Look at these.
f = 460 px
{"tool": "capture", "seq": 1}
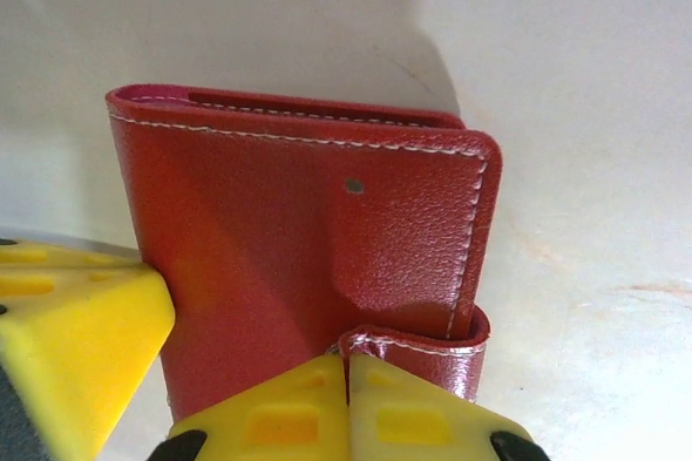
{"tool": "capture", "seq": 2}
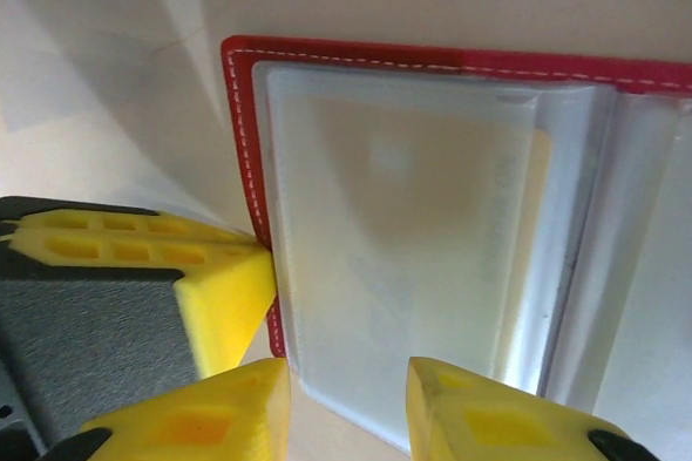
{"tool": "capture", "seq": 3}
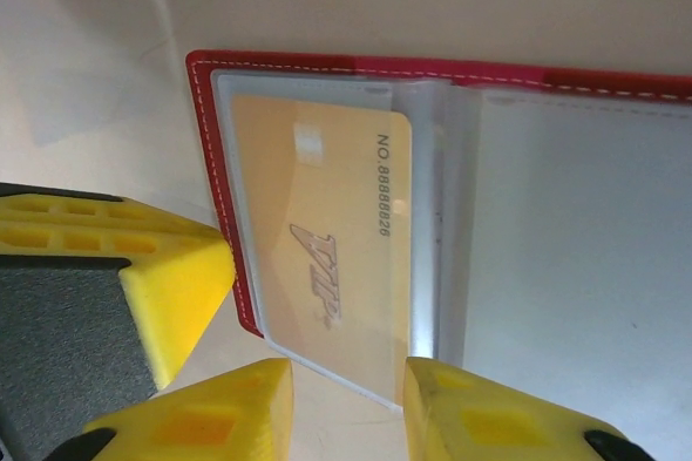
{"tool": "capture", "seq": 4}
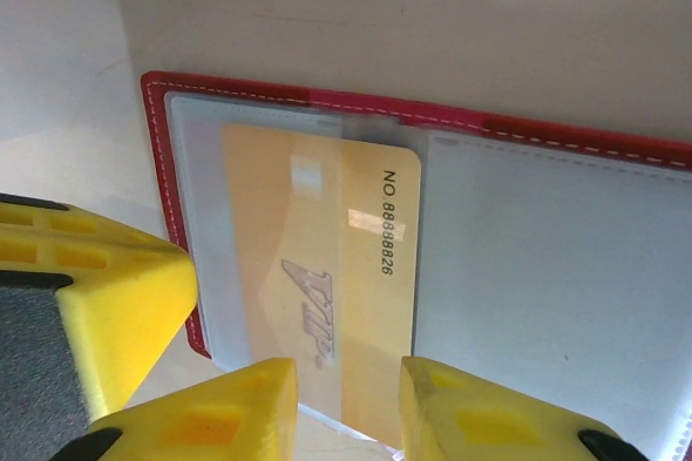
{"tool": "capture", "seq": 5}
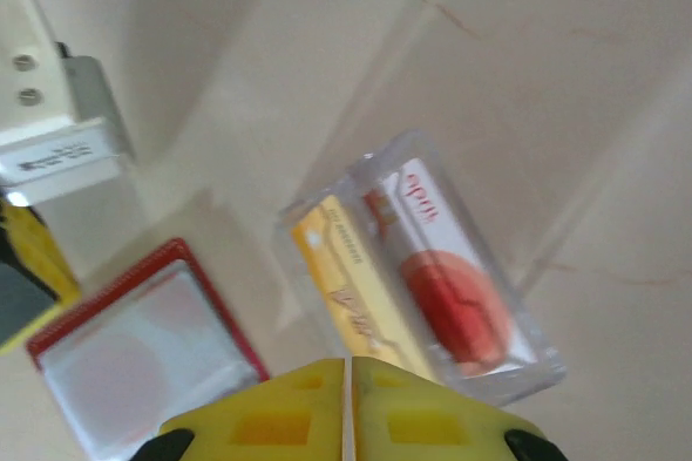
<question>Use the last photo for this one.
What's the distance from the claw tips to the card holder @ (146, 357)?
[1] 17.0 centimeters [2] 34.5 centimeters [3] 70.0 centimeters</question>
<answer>[1]</answer>
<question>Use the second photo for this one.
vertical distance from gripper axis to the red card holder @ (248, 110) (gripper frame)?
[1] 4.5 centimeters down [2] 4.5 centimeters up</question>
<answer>[2]</answer>
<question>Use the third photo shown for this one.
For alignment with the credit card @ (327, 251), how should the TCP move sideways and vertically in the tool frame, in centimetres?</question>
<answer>0.6 centimeters to the left, 0.5 centimeters up</answer>
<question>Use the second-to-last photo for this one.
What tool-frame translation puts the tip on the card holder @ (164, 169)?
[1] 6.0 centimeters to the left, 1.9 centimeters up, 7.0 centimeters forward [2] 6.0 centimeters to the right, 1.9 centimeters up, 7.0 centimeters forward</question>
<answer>[1]</answer>
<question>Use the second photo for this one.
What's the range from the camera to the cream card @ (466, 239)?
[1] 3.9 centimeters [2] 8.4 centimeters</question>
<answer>[2]</answer>
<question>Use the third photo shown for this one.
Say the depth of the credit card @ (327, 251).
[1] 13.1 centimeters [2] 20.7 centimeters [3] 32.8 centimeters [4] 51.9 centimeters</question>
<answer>[1]</answer>
